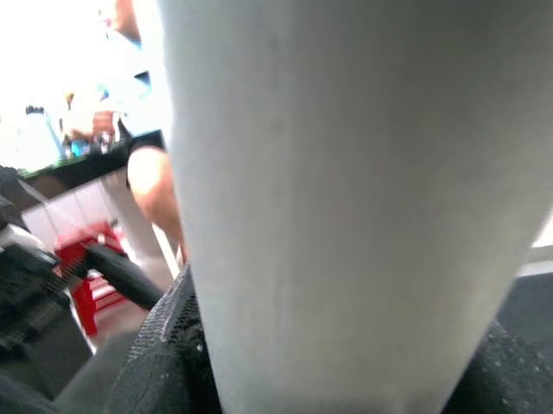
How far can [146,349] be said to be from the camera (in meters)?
0.062

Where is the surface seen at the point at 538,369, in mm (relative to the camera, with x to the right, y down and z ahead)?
(46, 28, 62)

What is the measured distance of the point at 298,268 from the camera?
0.048 meters

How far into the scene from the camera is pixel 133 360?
0.198ft

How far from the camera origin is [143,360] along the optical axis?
0.198 feet

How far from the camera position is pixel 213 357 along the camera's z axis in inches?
2.43

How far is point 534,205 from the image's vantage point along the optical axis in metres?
0.045

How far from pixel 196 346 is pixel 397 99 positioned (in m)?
0.052

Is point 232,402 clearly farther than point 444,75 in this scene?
Yes

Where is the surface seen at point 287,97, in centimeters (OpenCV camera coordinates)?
(0.1, -1.2, 3.9)

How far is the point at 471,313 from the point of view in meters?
0.056

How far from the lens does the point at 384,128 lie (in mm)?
39

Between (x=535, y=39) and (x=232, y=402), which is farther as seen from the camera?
(x=232, y=402)

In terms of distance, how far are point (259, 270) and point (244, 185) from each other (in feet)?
0.043

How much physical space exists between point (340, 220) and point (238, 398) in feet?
0.128

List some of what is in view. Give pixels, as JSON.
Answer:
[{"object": "person", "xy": [142, 164]}]

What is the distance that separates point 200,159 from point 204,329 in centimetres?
3.2
